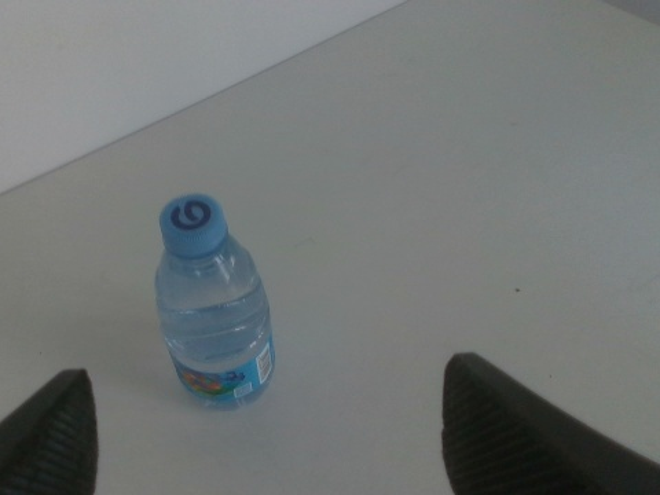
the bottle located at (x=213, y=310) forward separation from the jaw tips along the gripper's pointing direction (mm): 191
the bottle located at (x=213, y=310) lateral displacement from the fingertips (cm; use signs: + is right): -2.5
